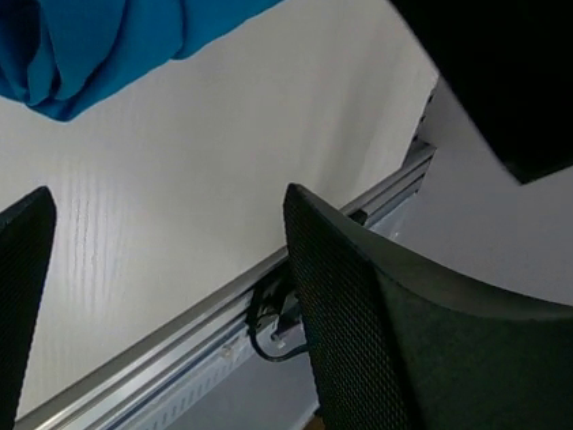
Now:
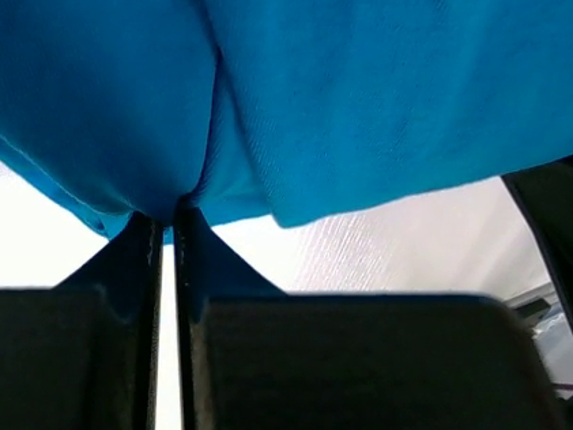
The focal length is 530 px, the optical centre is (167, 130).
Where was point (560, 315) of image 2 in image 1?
[376, 224]
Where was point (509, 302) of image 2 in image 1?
[339, 213]
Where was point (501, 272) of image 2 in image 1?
[328, 181]
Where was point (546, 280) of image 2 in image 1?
[361, 191]
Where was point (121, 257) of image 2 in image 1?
on the gripper
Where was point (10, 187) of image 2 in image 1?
out of view
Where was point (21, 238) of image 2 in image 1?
out of view
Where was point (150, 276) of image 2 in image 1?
on the gripper
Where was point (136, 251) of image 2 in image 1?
on the gripper
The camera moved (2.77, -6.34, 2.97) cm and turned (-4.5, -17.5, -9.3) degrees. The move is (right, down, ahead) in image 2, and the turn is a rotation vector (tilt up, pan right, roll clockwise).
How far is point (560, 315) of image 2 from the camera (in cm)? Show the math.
Match in image 1: (376, 224)
Lens distortion: too large to triangulate
Depth by eye ≈ 53.5 cm
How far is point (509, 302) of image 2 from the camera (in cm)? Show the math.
Match in image 1: (339, 213)
Lens distortion: too large to triangulate
Depth by eye ≈ 45.6 cm
